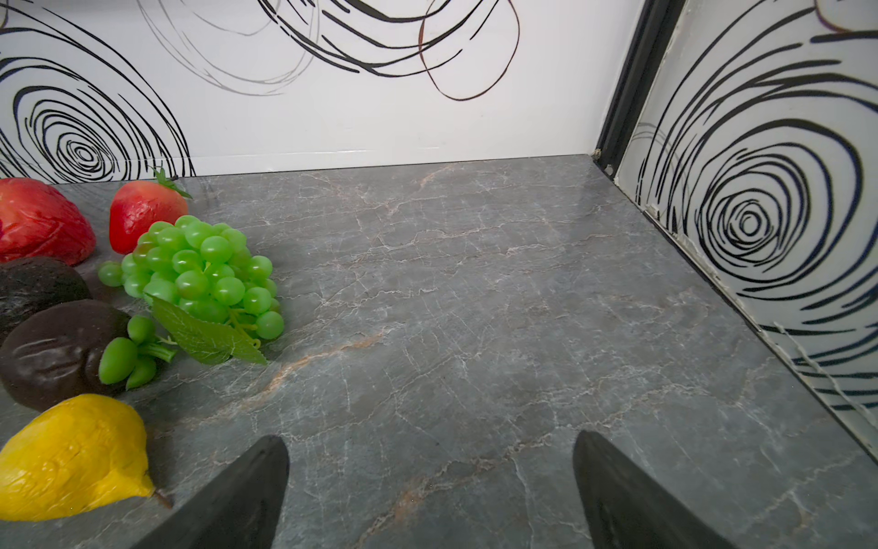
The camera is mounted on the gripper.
(1) In gripper terms, how much left/right and up/down until the tool tip points at the small lemon at [71, 456]?
Solution: 15.9 cm left / 4.4 cm down
(2) how far in front of the tool tip is the small lemon at [71, 456], along the approach
Solution: 2.8 cm
